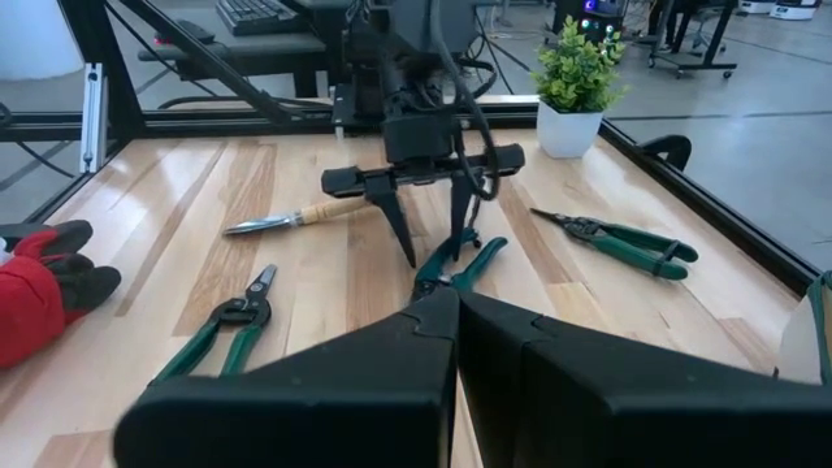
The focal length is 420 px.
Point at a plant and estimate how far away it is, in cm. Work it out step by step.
Pixel: (576, 90)
Endpoints: (579, 34), (579, 112)
Size in the image = 112 - 34 = 78 px
True size: about 9.4 cm
Depth = focal length * true size / size in the image = 420 * 9.4 / 78 = 50.6 cm
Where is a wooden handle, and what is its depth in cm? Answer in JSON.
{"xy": [328, 209], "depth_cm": 45.2}
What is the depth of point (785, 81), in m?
3.830
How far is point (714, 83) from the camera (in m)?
3.765
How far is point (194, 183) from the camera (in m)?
0.517
